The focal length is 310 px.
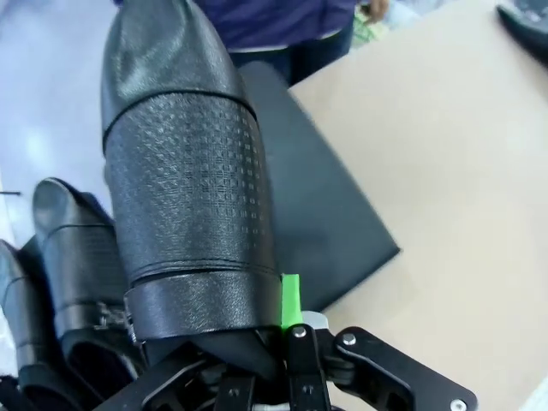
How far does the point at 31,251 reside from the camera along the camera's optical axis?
0.271 m

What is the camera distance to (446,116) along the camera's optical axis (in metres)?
0.398

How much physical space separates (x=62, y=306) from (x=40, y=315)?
0.073 m

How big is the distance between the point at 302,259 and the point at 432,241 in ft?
0.605

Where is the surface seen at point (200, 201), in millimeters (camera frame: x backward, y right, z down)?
(-101, -25, -3)

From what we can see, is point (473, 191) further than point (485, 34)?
No

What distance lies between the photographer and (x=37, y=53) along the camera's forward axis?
1793mm

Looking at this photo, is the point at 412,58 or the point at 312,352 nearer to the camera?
the point at 312,352

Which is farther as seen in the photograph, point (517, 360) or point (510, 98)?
point (510, 98)

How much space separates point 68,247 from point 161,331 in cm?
20.4

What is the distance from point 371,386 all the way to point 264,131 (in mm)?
257

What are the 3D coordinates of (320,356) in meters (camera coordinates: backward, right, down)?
(-0.101, 0.016, 0.051)

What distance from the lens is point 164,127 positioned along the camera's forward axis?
102 millimetres

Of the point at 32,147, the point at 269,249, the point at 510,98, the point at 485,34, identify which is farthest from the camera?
the point at 32,147

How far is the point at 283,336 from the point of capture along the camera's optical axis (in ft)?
0.362

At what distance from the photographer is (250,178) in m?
0.113

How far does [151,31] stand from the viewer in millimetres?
109

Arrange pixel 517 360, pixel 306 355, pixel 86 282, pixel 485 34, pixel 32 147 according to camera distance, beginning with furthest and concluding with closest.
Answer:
pixel 32 147 → pixel 485 34 → pixel 517 360 → pixel 86 282 → pixel 306 355

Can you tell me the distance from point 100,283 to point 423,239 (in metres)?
0.359

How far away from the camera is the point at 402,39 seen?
436mm

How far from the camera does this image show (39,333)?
21.6 centimetres

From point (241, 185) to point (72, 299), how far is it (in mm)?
197

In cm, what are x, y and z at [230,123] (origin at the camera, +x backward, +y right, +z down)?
(-11.0, -1.7, -3.2)
